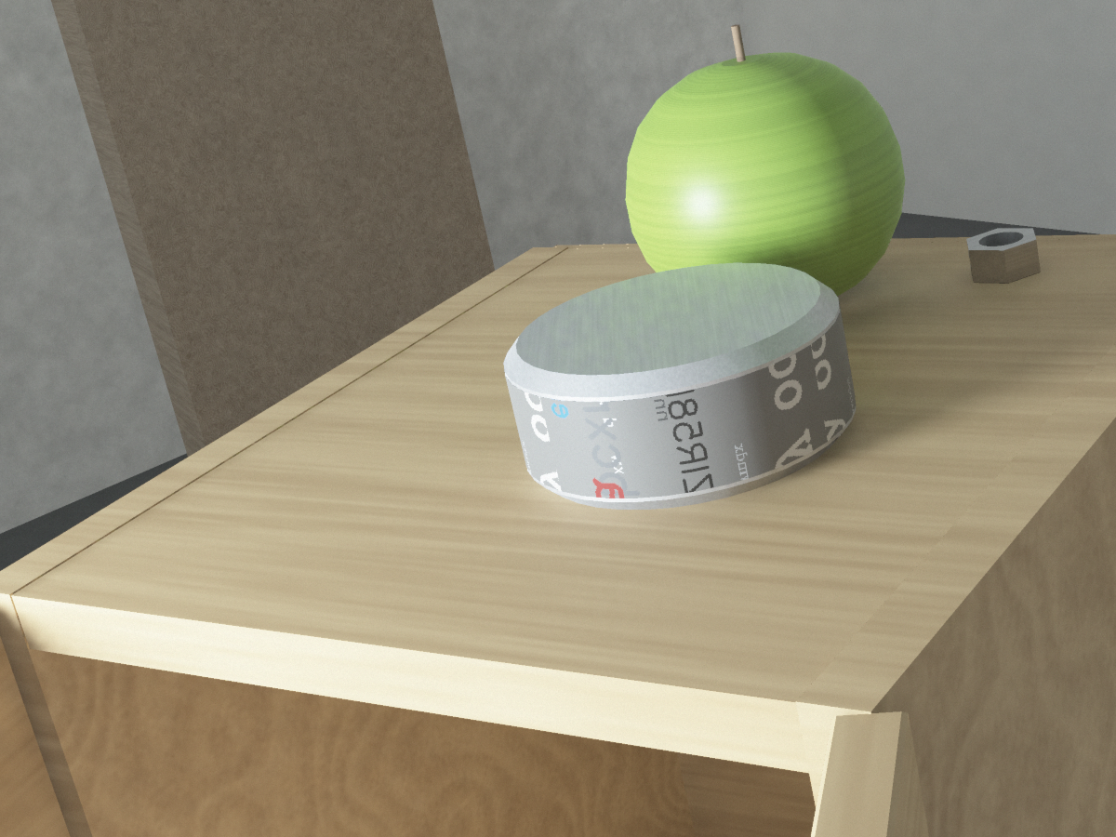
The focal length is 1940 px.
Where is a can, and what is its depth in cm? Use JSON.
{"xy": [682, 385], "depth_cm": 44.6}
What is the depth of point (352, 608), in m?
0.447
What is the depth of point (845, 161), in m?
0.535
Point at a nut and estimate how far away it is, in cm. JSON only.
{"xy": [1003, 255], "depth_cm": 55.6}
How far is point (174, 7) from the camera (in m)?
2.891
